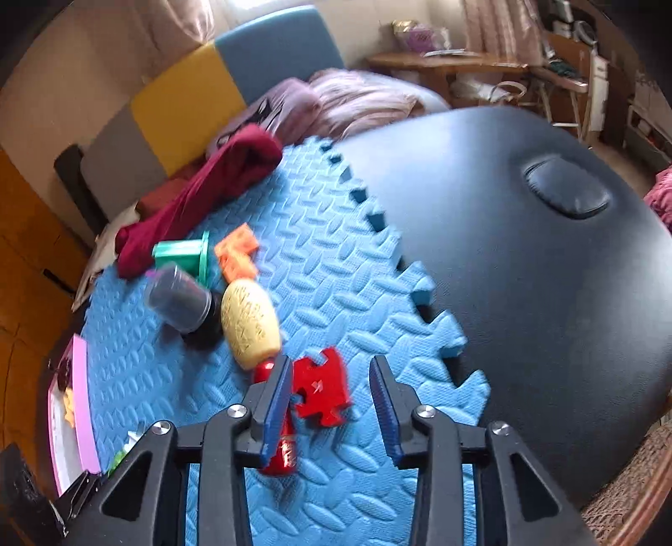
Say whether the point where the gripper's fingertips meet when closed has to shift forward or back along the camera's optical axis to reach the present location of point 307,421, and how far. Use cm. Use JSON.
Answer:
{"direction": "forward", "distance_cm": 2.0}

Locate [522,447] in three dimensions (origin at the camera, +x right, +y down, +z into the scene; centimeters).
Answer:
(6.1, 4.9, 5.4)

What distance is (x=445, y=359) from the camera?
0.15 metres

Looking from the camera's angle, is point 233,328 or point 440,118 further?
point 440,118

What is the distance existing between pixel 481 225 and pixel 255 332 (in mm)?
200

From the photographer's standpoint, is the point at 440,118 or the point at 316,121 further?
the point at 316,121

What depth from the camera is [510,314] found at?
0.472 feet

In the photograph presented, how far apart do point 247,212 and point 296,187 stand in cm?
6.7

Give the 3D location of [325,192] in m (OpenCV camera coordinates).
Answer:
(-0.006, -0.109, 0.266)

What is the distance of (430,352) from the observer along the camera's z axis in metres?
0.15

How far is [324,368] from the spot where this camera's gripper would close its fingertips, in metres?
0.02

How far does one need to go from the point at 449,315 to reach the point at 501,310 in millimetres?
39

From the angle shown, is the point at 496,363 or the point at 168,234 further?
the point at 168,234

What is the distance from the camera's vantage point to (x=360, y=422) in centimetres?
13.9

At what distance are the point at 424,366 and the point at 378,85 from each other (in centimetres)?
58.0

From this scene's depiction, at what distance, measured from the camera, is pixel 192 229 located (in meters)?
0.31

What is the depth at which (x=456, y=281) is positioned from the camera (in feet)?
0.56

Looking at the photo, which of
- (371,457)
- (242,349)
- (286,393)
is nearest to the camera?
(286,393)

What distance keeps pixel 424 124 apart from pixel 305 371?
39.0 cm

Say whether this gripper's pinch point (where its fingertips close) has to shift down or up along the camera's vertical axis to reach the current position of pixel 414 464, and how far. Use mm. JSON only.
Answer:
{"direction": "down", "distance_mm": 18}

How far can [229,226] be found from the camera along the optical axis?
289 mm

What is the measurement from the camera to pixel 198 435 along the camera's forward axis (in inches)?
2.61

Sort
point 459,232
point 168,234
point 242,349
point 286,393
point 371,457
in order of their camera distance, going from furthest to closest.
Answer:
1. point 168,234
2. point 459,232
3. point 242,349
4. point 371,457
5. point 286,393

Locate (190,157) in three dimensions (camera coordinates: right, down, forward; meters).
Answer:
(-0.499, -0.483, 0.730)

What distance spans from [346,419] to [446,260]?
0.13 m

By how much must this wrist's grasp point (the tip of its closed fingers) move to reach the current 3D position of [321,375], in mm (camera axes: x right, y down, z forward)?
(-7, 12, 17)

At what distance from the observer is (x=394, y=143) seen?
301mm
